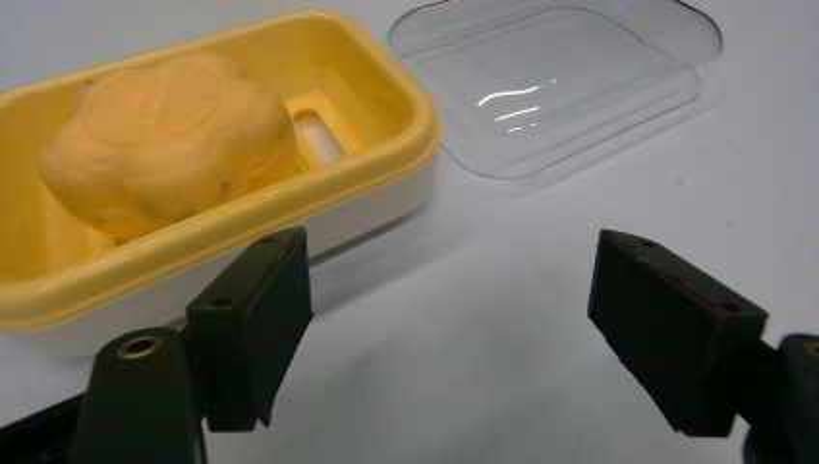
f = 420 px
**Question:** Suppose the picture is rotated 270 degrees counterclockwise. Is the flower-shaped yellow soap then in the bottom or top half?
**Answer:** Top

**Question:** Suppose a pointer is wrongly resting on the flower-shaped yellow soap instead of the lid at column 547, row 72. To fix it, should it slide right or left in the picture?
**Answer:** Right

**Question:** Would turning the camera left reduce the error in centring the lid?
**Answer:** No

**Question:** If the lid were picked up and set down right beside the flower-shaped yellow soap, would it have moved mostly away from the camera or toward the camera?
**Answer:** Toward the camera

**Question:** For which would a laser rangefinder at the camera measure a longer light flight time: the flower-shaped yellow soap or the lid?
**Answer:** The lid

